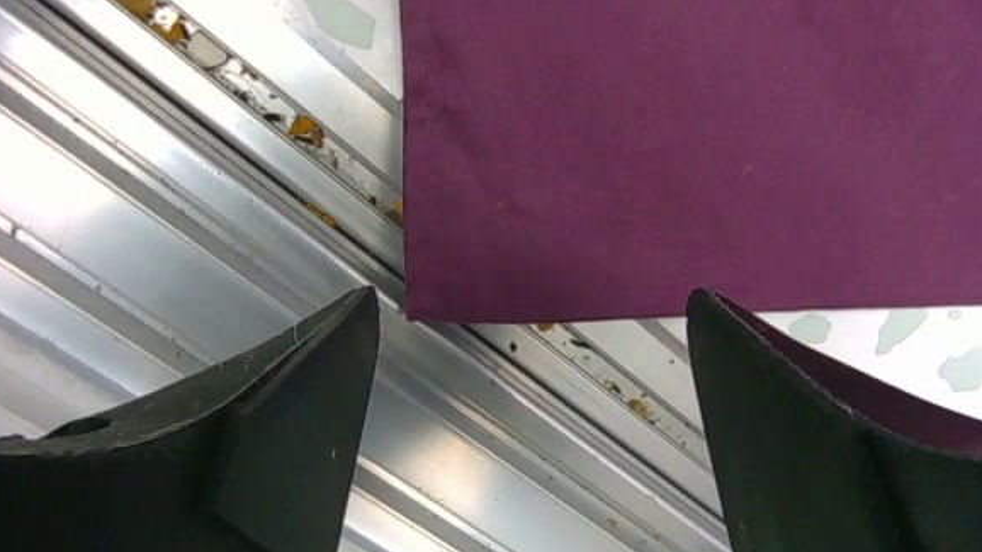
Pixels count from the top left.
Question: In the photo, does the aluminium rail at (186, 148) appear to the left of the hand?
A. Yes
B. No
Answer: A. Yes

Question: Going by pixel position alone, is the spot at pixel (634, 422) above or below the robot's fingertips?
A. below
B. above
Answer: A. below

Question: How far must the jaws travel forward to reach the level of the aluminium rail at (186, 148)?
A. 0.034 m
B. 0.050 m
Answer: A. 0.034 m

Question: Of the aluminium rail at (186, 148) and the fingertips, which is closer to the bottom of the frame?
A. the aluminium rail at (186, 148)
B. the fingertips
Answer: B. the fingertips

